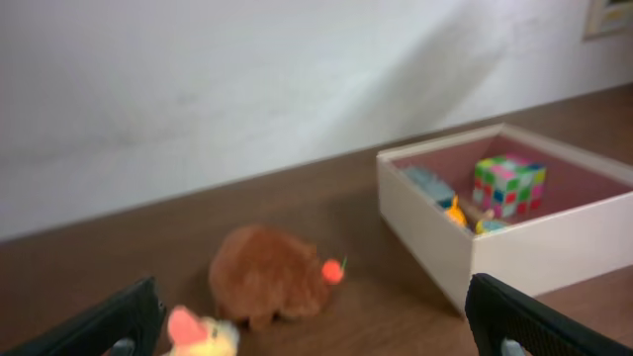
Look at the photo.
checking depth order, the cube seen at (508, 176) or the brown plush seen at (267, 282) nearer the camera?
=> brown plush
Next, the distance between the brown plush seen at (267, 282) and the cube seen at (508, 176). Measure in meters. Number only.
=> 0.309
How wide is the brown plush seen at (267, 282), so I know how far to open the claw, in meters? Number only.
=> 0.104
